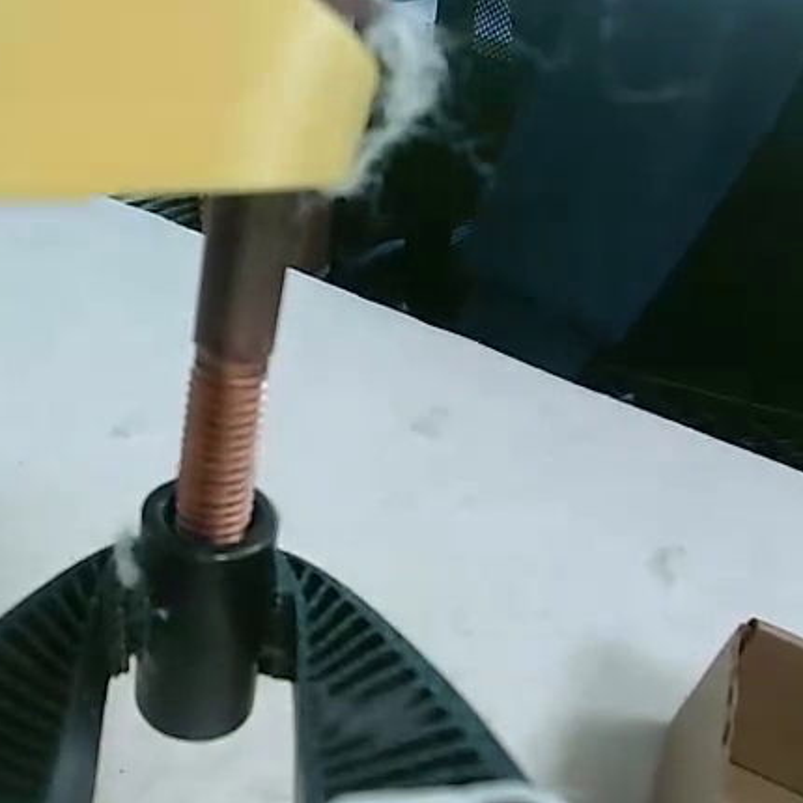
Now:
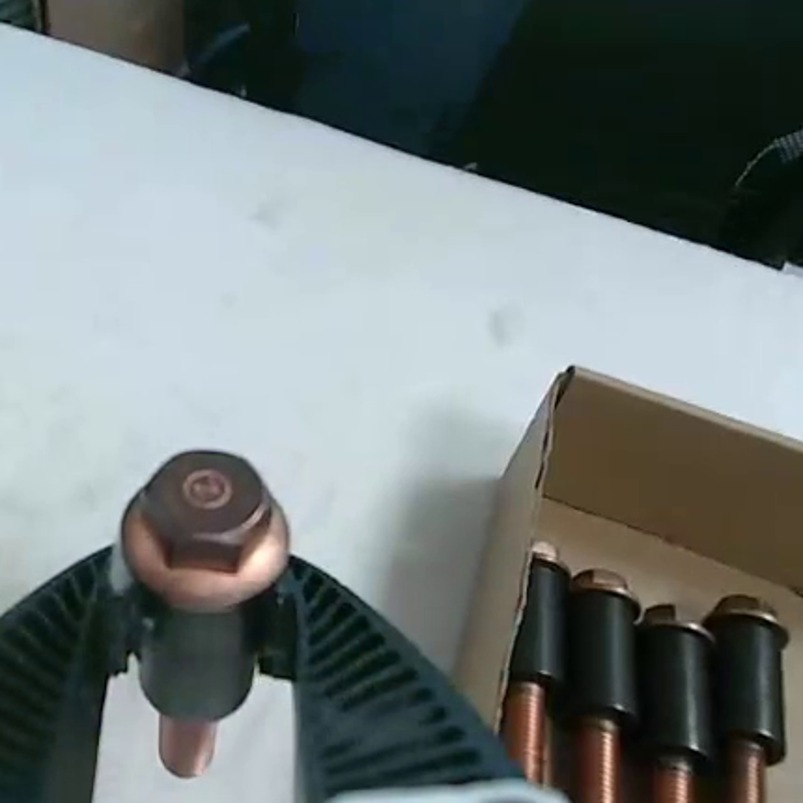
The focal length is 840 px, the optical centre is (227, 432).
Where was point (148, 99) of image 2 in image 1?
[320, 307]
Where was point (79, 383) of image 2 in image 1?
hidden
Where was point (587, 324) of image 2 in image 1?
[758, 572]
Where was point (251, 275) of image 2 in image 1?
[410, 480]
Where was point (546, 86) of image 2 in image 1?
[704, 329]
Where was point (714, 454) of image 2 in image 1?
out of view
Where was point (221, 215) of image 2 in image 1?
[383, 419]
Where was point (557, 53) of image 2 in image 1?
[718, 300]
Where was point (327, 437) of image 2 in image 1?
[484, 654]
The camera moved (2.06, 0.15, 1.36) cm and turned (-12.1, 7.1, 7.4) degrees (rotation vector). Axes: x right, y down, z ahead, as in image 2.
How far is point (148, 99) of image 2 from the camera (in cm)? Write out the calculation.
Same point in image 1: (320, 307)
Lens distortion: small
With the camera's turn undone = (320, 307) rotated by (12.1, -7.1, -7.4) degrees = (188, 113)
Parallax in x = 188 - 148 = 40 px
Pixels from centre = 188 - 227 = -39 px
Depth = (focal length * move right - pixels from centre * move ahead) / parallax = (840 * 2.06 - (-39) * 1.36) / 40 = (1730.4 - (-53.04)) / 40 = 1783.44 / 40 = 44.6 cm
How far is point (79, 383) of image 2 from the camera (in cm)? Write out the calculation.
Same point in image 1: hidden, so can't triangulate
Depth by eye ~ 28.8 cm
